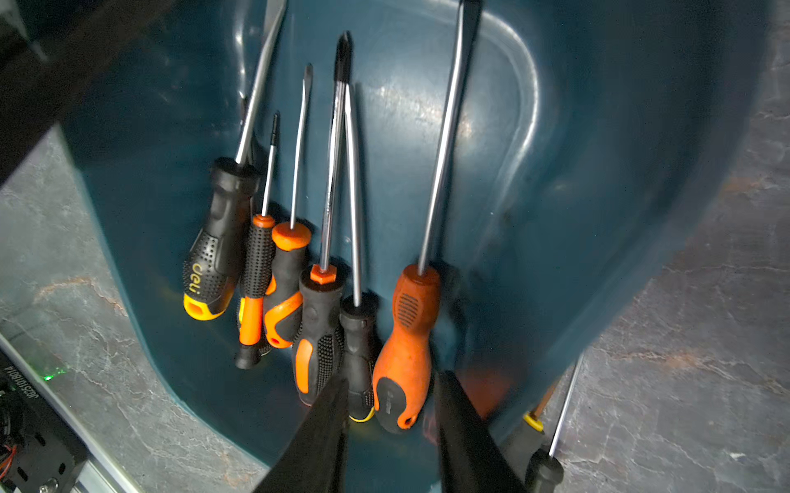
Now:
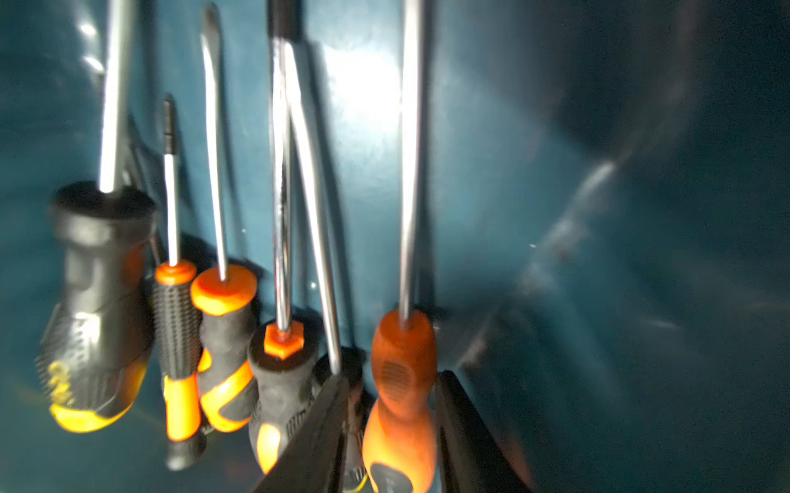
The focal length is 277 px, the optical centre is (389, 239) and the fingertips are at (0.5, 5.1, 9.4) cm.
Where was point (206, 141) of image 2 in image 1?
[296, 138]
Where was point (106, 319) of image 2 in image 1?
[225, 241]
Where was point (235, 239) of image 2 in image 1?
[300, 204]
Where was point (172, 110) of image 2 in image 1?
[278, 119]
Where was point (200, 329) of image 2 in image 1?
[272, 262]
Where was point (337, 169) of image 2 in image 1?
[367, 157]
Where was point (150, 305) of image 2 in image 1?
[245, 241]
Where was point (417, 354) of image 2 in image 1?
[426, 290]
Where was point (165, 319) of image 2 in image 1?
[253, 250]
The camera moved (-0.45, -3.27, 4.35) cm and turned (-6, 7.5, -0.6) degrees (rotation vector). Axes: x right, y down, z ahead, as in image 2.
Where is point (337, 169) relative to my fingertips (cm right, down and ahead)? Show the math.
Match in image 1: (367, 157)
Lens distortion: small, but non-square pixels can throw off triangulation
Depth ≈ 8.0 cm
Right of the camera = (x − centre x) × depth / focal length = (337 − 389) × 8.0 / 277 = -1.5 cm
Down from the camera = (y − centre y) × depth / focal length = (169 − 239) × 8.0 / 277 = -2.0 cm
Offset = (right, down, depth) − fingertips = (-1.5, -2.0, 8.0) − (0.5, 5.1, 9.4) = (-2.0, -7.1, -1.4) cm
Between the fingers? no
